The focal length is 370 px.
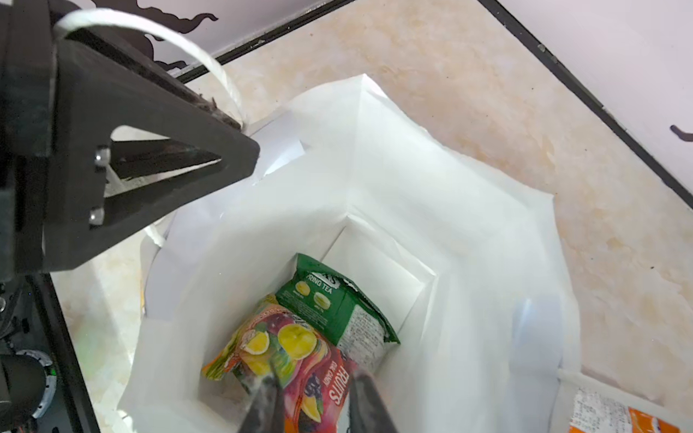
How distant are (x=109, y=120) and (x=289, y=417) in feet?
0.750

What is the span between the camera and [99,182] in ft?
0.348

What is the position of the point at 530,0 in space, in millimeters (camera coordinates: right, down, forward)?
(278, -311, 565)

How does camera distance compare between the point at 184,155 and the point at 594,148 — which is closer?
the point at 184,155

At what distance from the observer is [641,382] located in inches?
17.08

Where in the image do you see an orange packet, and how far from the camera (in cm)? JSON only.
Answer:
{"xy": [316, 421], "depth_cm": 26.3}

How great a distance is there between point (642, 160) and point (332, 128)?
1.697 ft

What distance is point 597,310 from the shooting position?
0.452 m

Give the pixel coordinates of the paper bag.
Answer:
(458,211)

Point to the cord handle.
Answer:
(155,26)

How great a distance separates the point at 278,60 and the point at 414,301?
36.2cm

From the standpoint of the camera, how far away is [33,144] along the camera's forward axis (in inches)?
3.22

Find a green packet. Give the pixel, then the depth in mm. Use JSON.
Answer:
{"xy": [332, 304], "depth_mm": 376}

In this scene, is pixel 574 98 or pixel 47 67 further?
pixel 574 98

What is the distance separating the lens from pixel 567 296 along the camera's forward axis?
172mm

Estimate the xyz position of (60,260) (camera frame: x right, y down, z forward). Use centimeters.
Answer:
(-9.2, 1.3, 11.1)

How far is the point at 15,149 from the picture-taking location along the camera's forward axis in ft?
0.262

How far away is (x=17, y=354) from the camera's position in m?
0.335

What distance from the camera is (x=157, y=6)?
1.475ft

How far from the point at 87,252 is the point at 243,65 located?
45.4 centimetres

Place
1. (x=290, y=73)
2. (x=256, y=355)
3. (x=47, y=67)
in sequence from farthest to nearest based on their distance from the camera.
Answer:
1. (x=290, y=73)
2. (x=256, y=355)
3. (x=47, y=67)
